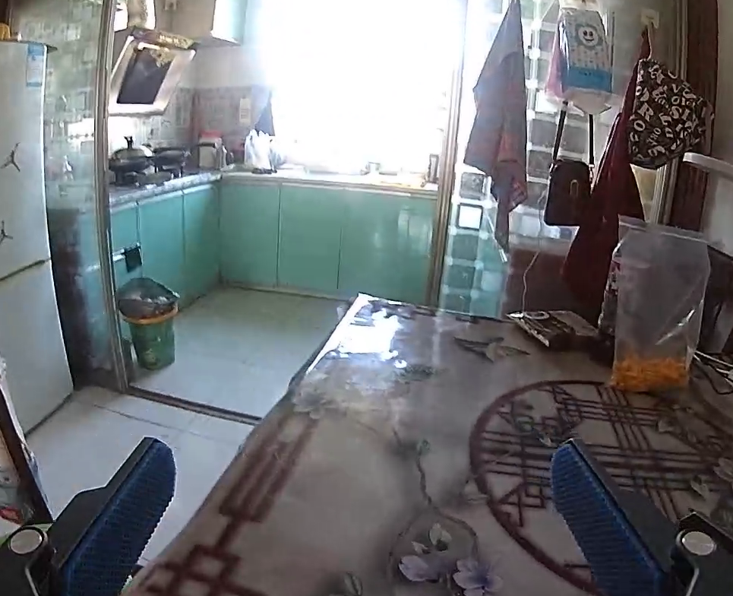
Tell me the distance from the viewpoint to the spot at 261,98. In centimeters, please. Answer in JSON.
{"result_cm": 314.7}

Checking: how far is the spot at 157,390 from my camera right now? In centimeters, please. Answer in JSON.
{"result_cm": 183.4}

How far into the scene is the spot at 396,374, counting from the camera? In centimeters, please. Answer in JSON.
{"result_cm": 65.2}

